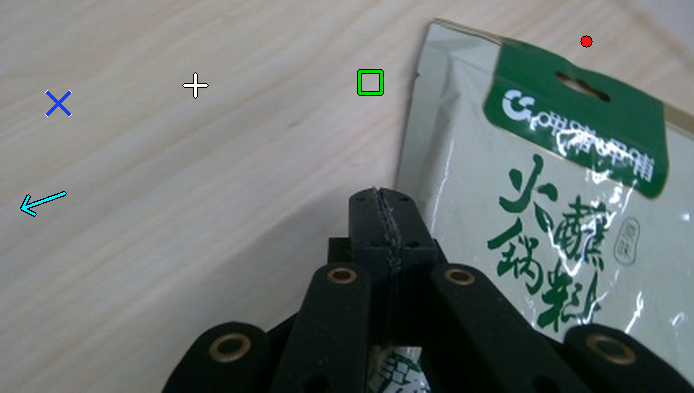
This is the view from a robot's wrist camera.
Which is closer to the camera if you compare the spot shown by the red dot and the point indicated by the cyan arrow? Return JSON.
{"value": "point indicated by the cyan arrow"}
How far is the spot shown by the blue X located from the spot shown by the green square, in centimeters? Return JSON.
{"value_cm": 11.2}
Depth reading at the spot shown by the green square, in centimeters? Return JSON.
{"value_cm": 13.6}
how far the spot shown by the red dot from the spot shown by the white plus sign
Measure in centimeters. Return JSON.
{"value_cm": 16.2}
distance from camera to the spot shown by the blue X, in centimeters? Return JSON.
{"value_cm": 12.4}
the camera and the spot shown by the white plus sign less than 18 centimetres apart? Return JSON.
{"value": true}
